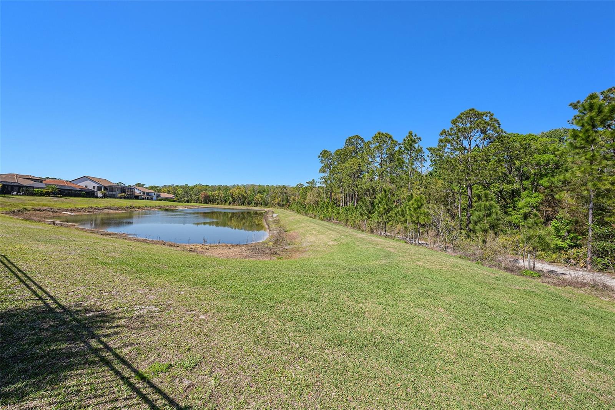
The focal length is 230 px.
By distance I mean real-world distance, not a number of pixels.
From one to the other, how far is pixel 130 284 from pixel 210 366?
3938 millimetres

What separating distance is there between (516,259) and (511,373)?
658 inches

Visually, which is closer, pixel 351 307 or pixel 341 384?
pixel 341 384

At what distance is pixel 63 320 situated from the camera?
3.85m

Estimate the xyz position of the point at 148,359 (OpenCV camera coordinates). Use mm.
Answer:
(-2250, 2182, 3250)

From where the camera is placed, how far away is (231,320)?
4.57m

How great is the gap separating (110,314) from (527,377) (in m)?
7.30

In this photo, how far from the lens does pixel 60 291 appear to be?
16.0ft

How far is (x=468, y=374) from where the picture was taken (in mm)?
3684

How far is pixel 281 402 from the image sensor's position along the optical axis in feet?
9.37

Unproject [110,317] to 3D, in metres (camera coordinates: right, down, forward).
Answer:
(-3.58, 2.04, 4.16)

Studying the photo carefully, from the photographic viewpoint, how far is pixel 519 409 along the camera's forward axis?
3.14 meters

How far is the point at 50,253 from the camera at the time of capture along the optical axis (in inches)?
289

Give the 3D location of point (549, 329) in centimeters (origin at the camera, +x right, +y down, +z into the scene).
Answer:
(561, 290, 532)

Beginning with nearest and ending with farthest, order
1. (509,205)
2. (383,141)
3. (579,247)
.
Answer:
(579,247) < (509,205) < (383,141)

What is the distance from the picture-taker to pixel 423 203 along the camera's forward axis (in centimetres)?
2044

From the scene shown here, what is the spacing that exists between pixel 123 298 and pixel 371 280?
22.4ft

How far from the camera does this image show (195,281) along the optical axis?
6.52 m

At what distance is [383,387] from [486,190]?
68.5 feet

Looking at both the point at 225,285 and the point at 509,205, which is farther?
the point at 509,205

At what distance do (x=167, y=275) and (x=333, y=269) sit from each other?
5.66 metres

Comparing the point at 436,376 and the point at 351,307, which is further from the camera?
the point at 351,307

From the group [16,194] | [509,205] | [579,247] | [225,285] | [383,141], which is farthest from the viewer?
[16,194]
